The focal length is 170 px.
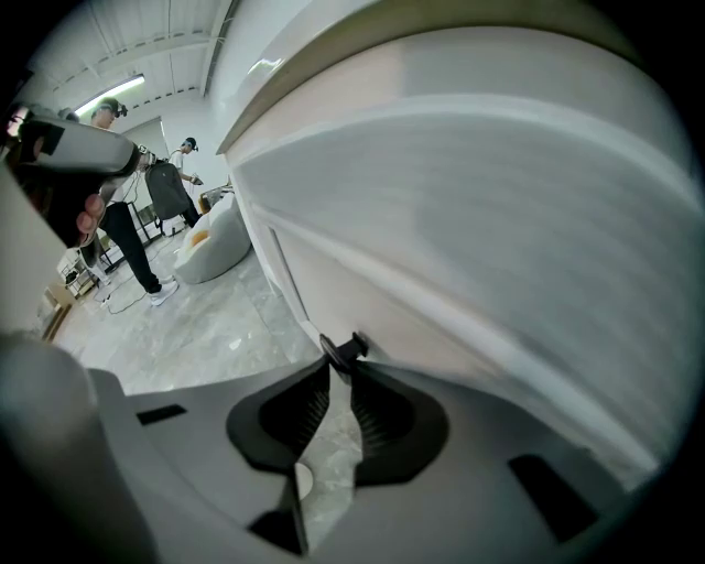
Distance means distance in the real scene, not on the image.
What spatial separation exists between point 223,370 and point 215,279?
2.956ft

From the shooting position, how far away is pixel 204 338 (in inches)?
29.50

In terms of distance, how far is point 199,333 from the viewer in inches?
30.76

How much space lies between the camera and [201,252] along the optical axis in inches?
39.37

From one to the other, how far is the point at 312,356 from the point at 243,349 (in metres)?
0.355

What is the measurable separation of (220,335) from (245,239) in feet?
2.999

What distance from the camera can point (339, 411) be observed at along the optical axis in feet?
1.621

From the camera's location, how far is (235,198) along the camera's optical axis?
43.01 inches

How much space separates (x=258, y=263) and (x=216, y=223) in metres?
0.466

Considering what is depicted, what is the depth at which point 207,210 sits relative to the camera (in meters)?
1.480

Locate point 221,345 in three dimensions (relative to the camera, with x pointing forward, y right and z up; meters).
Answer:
(0.719, -0.656, -0.336)

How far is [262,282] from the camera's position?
3.559 feet

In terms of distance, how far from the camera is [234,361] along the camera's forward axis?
65.0 centimetres

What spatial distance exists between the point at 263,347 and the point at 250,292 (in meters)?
0.462

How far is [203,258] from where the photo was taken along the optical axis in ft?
3.397

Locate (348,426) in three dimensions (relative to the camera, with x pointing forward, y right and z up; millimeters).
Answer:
(453, 6, -490)

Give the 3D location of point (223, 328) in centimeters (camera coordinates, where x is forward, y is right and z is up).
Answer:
(79.9, -70.6, -27.0)
